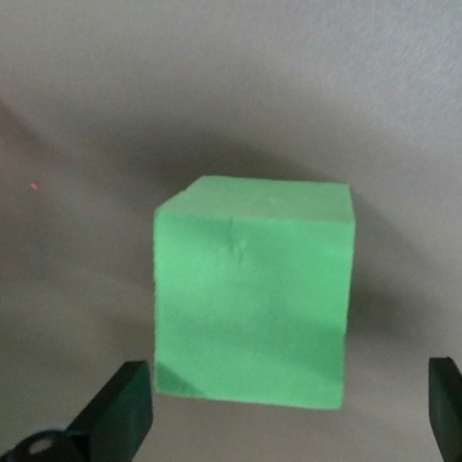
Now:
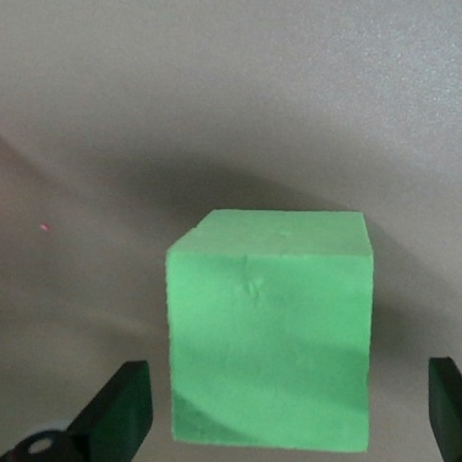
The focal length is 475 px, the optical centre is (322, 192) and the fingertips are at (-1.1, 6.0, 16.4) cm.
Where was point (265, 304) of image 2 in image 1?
[249, 266]
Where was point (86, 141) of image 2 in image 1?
[77, 102]
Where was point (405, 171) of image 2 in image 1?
[392, 146]
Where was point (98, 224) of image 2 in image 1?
[88, 185]
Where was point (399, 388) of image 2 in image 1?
[376, 356]
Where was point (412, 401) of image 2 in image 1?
[388, 369]
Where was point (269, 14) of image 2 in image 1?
out of view
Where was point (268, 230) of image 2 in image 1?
[254, 196]
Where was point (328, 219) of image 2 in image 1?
[314, 188]
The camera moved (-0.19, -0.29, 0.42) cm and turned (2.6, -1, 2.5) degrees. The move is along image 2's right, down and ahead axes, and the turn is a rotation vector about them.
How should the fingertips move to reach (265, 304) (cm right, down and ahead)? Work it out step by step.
Same point in image 1: (249, 266)
Lens distortion: small, but there's too little parallax to triangulate reliably
Depth by eye ~ 12.6 cm
Right of the camera = (x - centre x) * depth / focal length = (265 - 322) * 12.6 / 475 = -1.5 cm
Down from the camera = (y - centre y) * depth / focal length = (304 - 192) * 12.6 / 475 = 3.0 cm
Offset = (right, down, depth) - fingertips = (-1.5, 3.0, 12.6) - (-1.1, 6.0, 16.4) = (-0.4, -3.0, -3.8) cm
Would closing now pinch that exact spot? no
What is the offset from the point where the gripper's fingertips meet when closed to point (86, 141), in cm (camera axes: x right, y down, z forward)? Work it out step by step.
Same point in image 1: (77, 102)
Lens distortion: small
Corrected for the turn = (77, 102) rotated by (-2.6, 1, -2.5) degrees = (86, 135)
Parallax in y = 135 - 141 = -6 px, too small to triangulate
Depth by eye ~ 18.4 cm
Right of the camera = (x - centre x) * depth / focal length = (86 - 322) * 18.4 / 475 = -9.1 cm
Down from the camera = (y - centre y) * depth / focal length = (141 - 192) * 18.4 / 475 = -2.0 cm
Offset = (right, down, depth) - fingertips = (-9.1, -2.0, 18.4) - (-1.1, 6.0, 16.4) = (-8.0, -8.0, 2.0) cm
Would closing now pinch that exact spot? no
